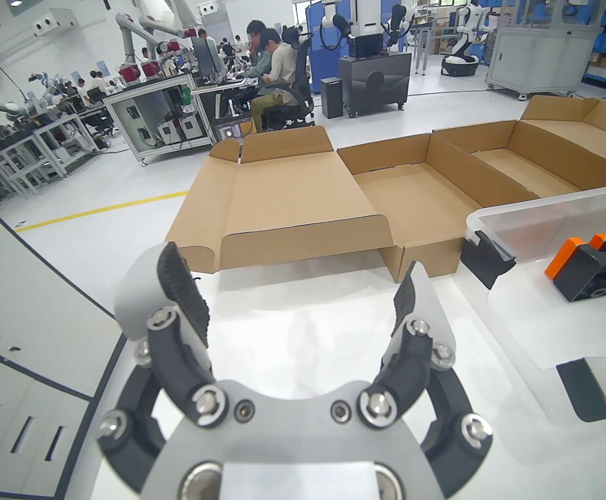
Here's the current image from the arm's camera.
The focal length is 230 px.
Tell me how far into the scene the spot at pixel (293, 247) sits, measured from the camera. Measure in inches.
Answer: 10.3 inches
Depth of the spot at pixel (138, 153) from the viewer in inches?
Answer: 118.2 inches
Checking: how far is the spot at pixel (214, 104) from my camera right now in inches?
Answer: 103.3 inches
distance the spot at pixel (83, 385) and the spot at pixel (122, 265)
Measure in inches.
Answer: 38.0 inches
What distance is the spot at pixel (120, 379) from the camera at in inches?
Answer: 42.1 inches
Please determine how far apart the spot at pixel (120, 379) and the spot at pixel (138, 153) are. Measure in inches.
Answer: 119.7 inches
am i right that the spot at pixel (122, 265) is further from camera than the spot at pixel (83, 385)
Answer: yep
